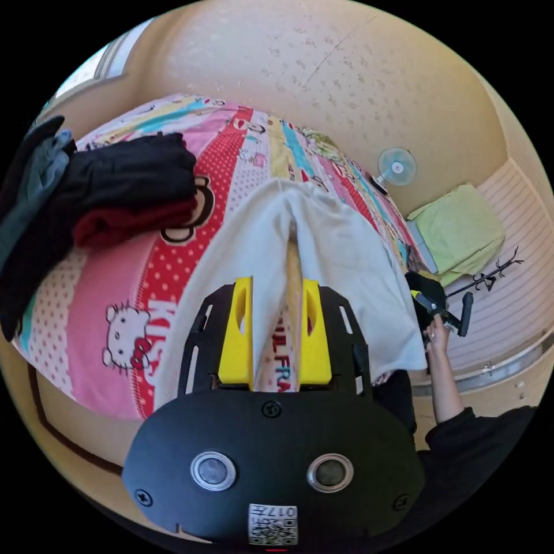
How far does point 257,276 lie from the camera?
0.981 ft

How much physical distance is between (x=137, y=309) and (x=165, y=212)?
0.593ft

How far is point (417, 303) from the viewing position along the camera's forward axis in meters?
0.543

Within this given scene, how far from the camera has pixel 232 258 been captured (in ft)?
0.980

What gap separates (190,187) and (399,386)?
2.928 feet

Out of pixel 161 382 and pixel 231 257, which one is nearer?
pixel 161 382

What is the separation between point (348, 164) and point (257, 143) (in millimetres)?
1079

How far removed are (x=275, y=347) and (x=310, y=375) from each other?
20.9cm

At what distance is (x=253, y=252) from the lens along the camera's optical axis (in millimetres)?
320

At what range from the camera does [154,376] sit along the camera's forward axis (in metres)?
0.158

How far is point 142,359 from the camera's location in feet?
0.521

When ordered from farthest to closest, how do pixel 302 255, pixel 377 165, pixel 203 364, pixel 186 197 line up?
pixel 377 165 → pixel 302 255 → pixel 186 197 → pixel 203 364

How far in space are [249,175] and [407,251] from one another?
3.539 feet

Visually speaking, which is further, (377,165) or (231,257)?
(377,165)

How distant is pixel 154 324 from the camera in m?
0.188

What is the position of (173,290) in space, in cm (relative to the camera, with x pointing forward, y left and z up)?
(22.4, 16.8, -1.2)

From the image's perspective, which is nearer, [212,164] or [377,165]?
[212,164]

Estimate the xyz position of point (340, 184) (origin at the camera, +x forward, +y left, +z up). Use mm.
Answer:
(814, -349, 575)

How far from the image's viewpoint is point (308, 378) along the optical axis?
0.062m

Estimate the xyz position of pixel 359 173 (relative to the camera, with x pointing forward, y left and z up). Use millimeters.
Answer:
(1229, -750, 1029)

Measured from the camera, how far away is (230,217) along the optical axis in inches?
13.30

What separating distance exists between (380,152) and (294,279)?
1.901 m

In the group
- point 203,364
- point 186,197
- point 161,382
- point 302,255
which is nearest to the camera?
point 203,364
